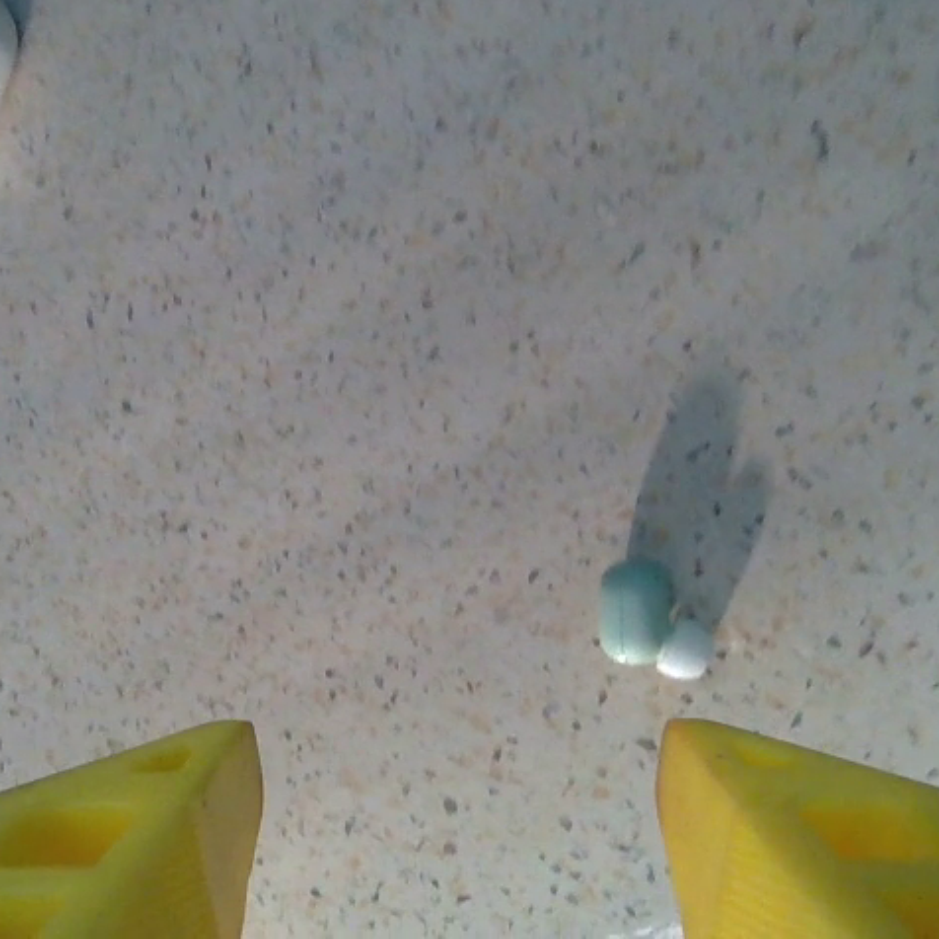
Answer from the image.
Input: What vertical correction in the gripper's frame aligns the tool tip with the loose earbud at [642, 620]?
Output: down: 2.3 cm
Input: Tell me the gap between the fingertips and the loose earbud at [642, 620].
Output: about 7.4 cm
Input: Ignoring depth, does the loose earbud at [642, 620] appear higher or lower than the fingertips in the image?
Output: higher
